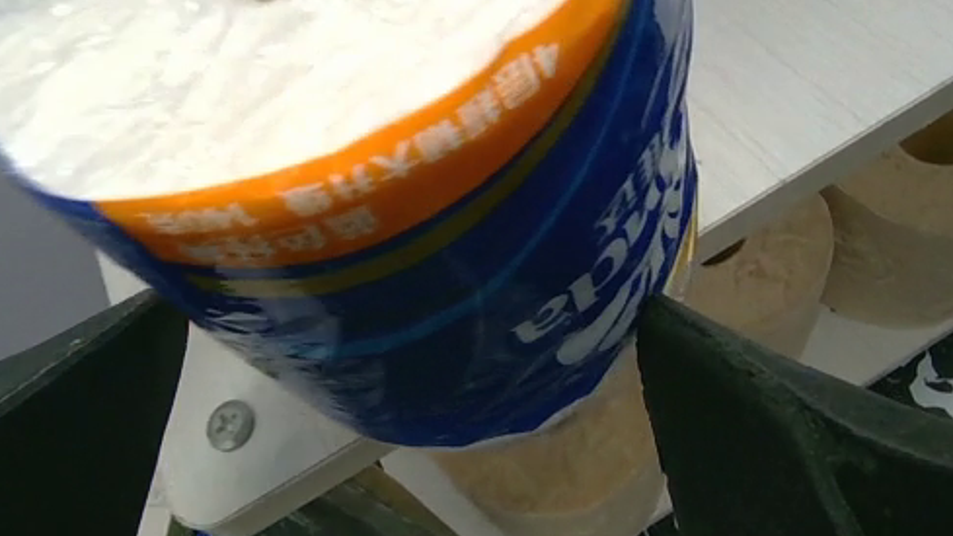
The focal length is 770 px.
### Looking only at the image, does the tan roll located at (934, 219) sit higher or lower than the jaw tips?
In the image, the tan roll located at (934, 219) appears higher than the jaw tips.

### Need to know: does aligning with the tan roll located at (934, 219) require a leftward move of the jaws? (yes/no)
No.

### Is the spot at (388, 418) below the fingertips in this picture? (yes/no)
Yes.

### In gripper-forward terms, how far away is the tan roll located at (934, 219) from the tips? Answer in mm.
The tan roll located at (934, 219): 134 mm.

